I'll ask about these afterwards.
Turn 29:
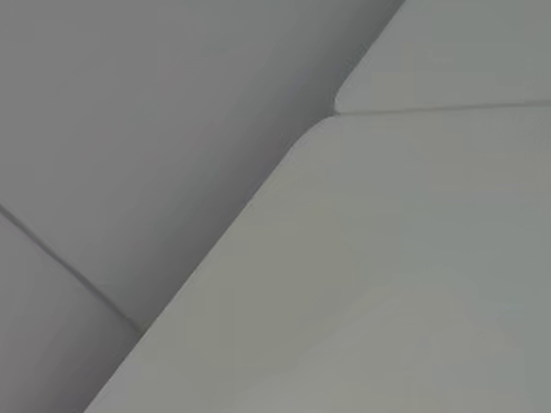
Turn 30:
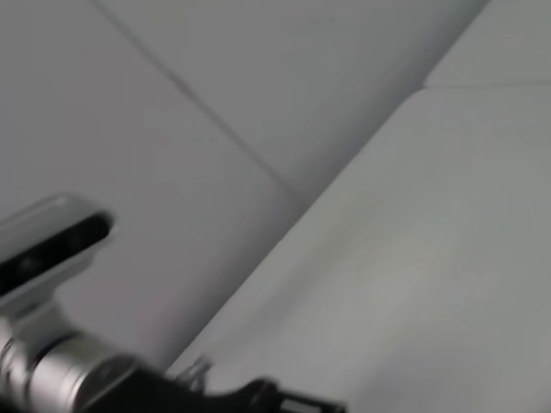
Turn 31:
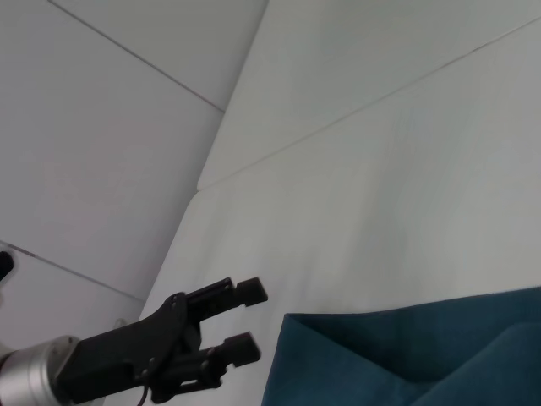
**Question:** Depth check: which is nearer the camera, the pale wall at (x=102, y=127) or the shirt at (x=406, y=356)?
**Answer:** The shirt.

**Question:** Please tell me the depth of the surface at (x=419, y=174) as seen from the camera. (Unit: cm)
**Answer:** 40.4 cm.

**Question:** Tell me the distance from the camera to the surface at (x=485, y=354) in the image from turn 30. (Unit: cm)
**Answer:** 43.8 cm.

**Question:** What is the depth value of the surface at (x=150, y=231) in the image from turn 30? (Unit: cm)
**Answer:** 82.1 cm.

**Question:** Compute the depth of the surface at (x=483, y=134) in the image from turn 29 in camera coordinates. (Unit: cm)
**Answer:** 67.1 cm.

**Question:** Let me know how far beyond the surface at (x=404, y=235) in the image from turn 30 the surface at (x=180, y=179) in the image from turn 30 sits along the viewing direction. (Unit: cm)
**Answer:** 20.8 cm.

